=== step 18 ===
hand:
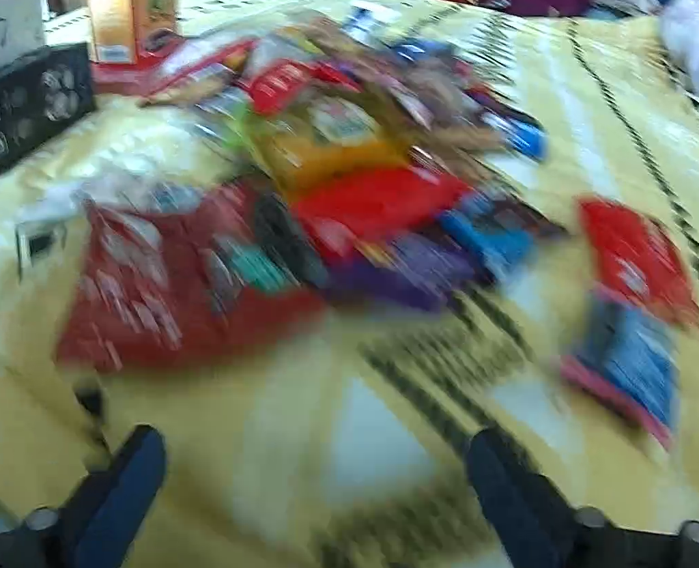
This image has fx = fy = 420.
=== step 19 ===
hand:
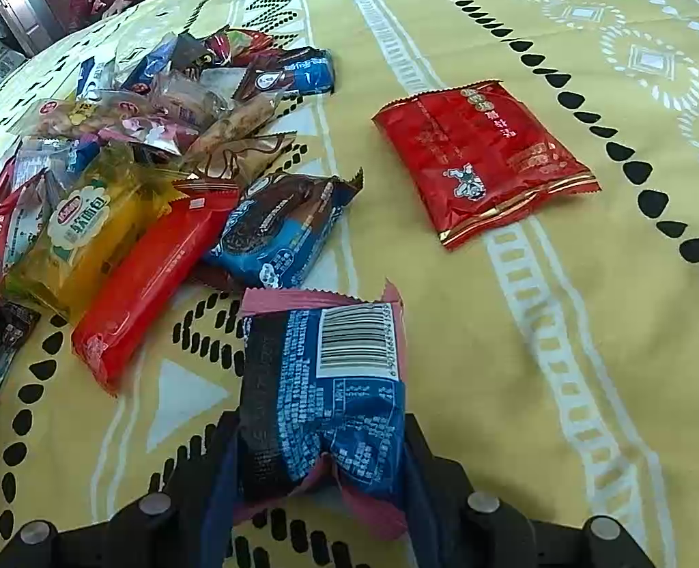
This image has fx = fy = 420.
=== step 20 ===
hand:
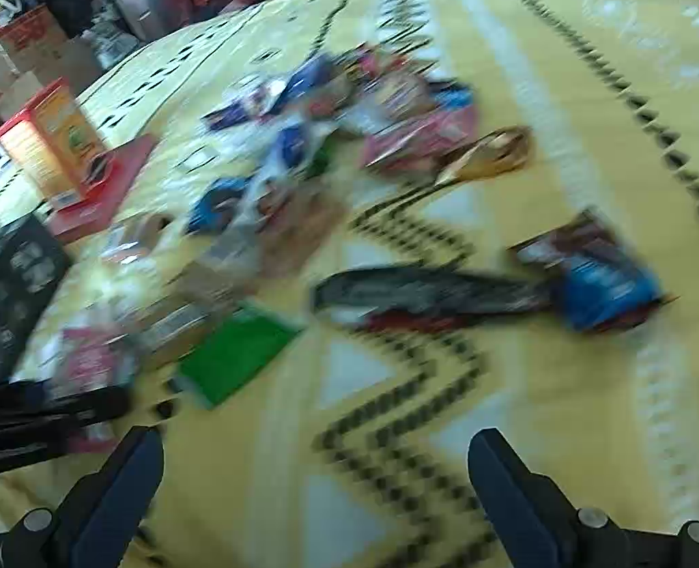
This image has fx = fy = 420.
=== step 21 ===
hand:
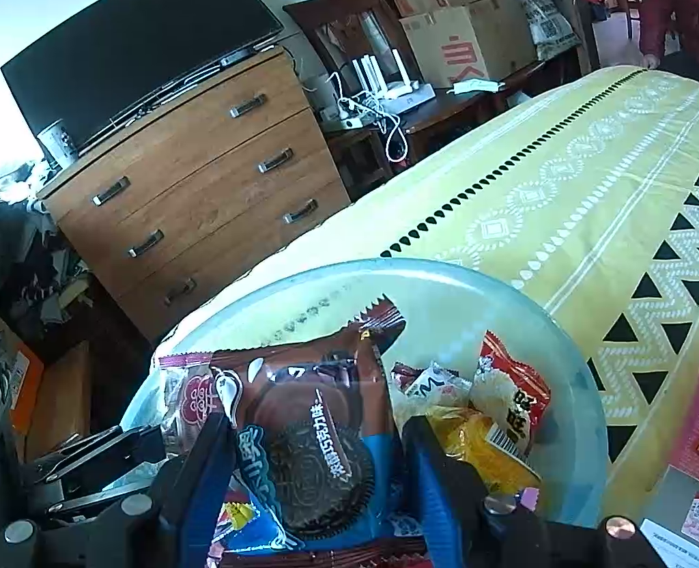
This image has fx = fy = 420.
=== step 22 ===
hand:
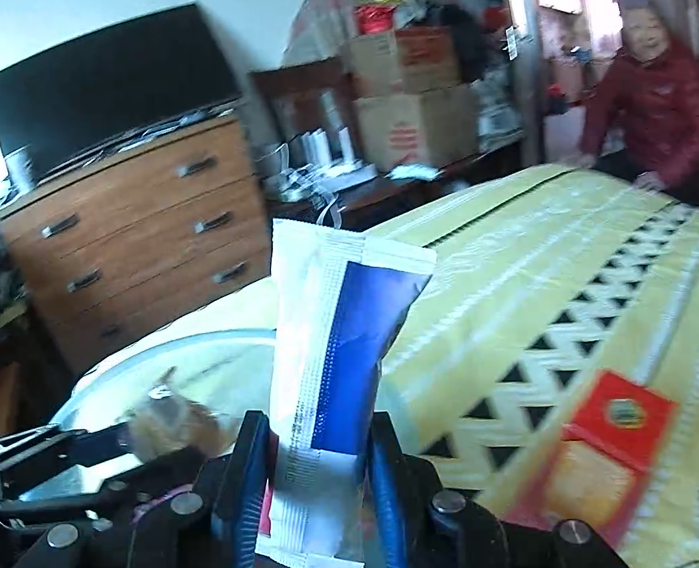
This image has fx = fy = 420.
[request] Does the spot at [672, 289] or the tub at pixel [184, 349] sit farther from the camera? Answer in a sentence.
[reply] Depth comparison of the spot at [672, 289] and the tub at pixel [184, 349]: the farther is the spot at [672, 289].
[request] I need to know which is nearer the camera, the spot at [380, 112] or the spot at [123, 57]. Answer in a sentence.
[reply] From the camera's viewpoint, the closer of the spot at [380, 112] and the spot at [123, 57] is the spot at [123, 57].
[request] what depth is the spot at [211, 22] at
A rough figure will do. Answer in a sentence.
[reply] The range from the camera to the spot at [211, 22] is 132 centimetres.
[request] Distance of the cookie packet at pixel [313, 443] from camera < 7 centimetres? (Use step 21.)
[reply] no
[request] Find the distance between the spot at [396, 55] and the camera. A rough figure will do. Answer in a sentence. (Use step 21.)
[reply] In camera coordinates, the spot at [396, 55] has a depth of 131 centimetres.
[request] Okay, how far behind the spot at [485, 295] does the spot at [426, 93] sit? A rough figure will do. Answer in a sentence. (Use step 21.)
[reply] The extra depth of the spot at [426, 93] over the spot at [485, 295] is 107 centimetres.
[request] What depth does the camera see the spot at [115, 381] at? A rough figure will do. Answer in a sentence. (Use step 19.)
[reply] The depth of the spot at [115, 381] is 16 centimetres.
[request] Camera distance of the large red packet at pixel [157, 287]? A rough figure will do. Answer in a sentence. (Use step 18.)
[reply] The large red packet at pixel [157, 287] is at a depth of 15 centimetres.
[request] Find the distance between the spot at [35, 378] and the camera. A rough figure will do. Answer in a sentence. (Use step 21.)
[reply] From the lens, the spot at [35, 378] is about 80 centimetres away.
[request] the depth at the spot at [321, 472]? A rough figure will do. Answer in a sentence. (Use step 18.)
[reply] The distance from the camera to the spot at [321, 472] comes out to 11 centimetres.
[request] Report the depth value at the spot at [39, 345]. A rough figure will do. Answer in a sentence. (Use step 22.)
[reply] From where the picture was taken, the spot at [39, 345] is about 98 centimetres away.
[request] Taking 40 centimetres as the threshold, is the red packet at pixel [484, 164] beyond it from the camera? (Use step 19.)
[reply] no
